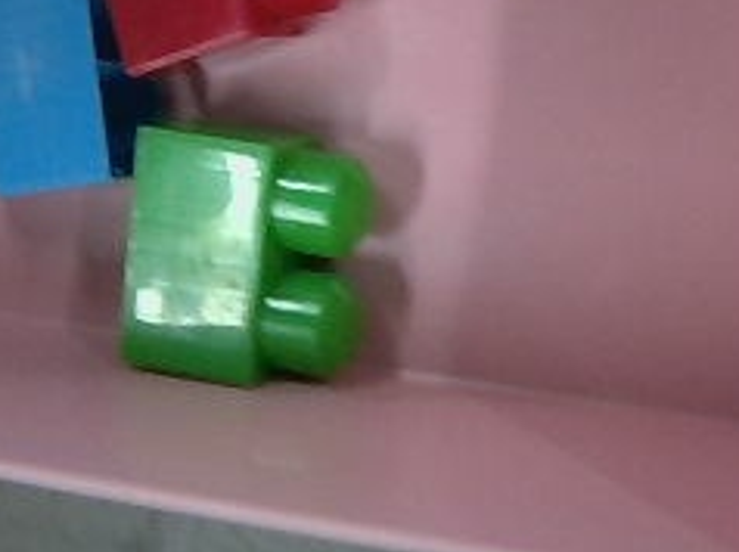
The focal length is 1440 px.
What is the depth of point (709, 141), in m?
0.364
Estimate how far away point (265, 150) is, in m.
0.364
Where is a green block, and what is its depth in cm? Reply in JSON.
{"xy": [243, 218], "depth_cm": 36.5}
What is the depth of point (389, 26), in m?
0.389
